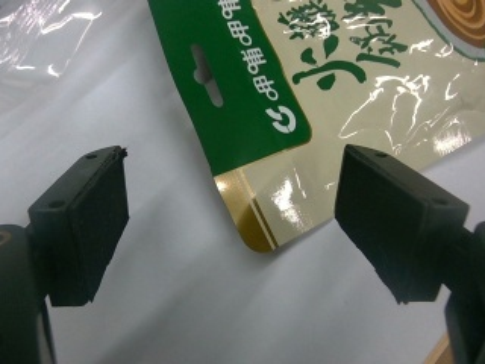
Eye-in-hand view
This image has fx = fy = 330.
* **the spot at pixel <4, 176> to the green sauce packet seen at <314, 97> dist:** 4.7 in
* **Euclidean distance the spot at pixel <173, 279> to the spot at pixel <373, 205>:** 2.6 in
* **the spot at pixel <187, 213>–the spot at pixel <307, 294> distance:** 2.0 in
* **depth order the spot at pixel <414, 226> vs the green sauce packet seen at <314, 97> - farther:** the green sauce packet seen at <314, 97>
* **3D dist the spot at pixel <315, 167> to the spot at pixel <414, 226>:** 2.3 in
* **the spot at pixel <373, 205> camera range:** 3.5 in
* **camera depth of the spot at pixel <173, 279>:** 4.3 in
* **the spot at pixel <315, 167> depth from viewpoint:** 5.2 in
